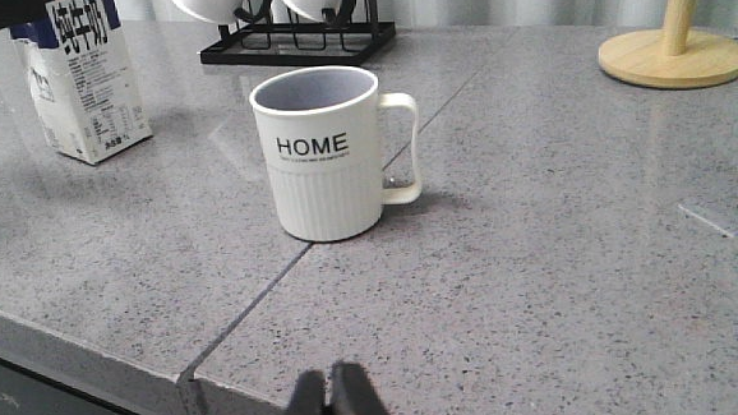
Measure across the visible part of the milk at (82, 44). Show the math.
Real size ≈ 8.5 cm
Edges: (26, 64), (122, 31)
Apparent size = √((122 - 26)² + (64 - 31)²) = 102 px
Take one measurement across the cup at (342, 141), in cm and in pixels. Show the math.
Real size ≈ 11.5 cm
Edges: (323, 66), (365, 232)
Apparent size = √((365 - 323)² + (232 - 66)²) = 171 px
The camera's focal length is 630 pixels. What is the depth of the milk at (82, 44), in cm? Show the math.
Distance = focal length · real size / apparent size = 630 · 8.5 / 102 = 52.5 cm
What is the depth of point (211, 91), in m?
0.719
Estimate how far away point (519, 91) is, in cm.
59.5
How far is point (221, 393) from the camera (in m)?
0.335
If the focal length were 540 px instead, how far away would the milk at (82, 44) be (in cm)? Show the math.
Distance = focal length · real size / apparent size = 540 · 8.5 / 102 = 45.0 cm
